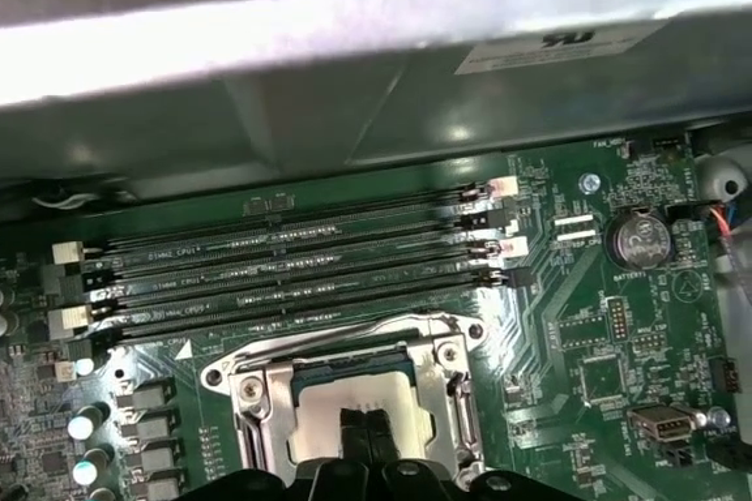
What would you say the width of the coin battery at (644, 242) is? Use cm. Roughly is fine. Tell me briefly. The span of the coin battery at (644, 242) from edge to edge is 2cm.
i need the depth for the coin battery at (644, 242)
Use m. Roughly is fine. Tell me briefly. The coin battery at (644, 242) sits 0.19m from the camera.
